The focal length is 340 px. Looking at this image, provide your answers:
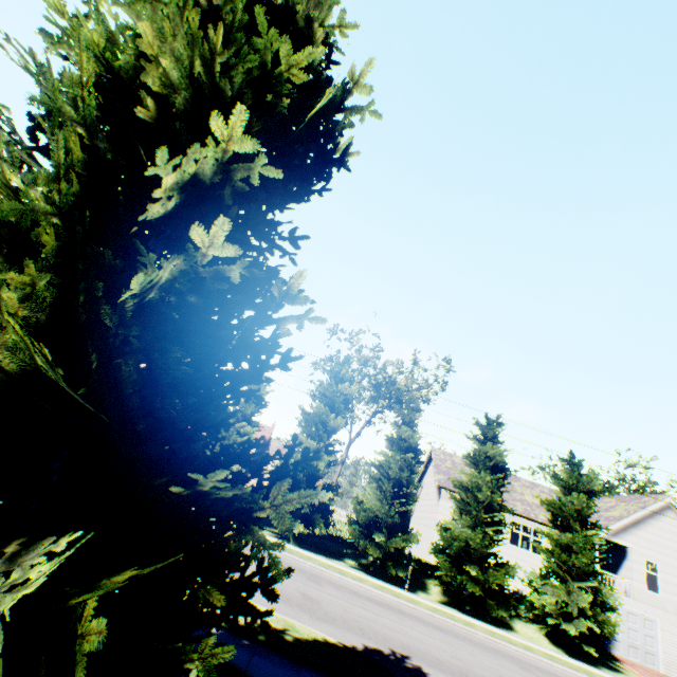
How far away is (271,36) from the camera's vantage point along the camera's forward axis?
3.22m

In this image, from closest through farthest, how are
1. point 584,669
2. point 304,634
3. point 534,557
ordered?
point 304,634 < point 584,669 < point 534,557

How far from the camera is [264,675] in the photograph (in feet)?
17.0

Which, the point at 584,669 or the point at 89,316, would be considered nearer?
the point at 89,316

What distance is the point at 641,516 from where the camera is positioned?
25609 mm

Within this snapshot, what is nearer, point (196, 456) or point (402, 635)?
point (196, 456)

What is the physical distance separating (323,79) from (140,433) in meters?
4.90

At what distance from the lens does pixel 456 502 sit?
21.2 meters

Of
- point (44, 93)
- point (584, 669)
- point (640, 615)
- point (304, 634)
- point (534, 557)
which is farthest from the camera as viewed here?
point (534, 557)

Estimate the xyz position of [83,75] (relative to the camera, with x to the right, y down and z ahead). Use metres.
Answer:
(-1.79, -1.84, 2.37)

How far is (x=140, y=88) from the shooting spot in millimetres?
3270

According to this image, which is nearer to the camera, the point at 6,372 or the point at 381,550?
the point at 6,372

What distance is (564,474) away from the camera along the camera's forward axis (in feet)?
73.9

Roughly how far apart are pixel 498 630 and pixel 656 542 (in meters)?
17.3

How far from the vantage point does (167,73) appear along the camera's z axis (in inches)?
119

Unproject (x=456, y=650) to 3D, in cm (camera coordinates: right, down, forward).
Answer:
(381, 1007, 1094)

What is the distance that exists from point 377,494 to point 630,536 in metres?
20.3

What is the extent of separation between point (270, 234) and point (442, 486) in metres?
31.9

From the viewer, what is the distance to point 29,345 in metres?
2.13

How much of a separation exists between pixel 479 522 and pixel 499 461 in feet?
12.8

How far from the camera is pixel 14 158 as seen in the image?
2.43 metres

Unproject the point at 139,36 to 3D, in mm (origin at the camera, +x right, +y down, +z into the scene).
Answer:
(-1889, -2861, 3207)

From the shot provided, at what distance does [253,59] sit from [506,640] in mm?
21703
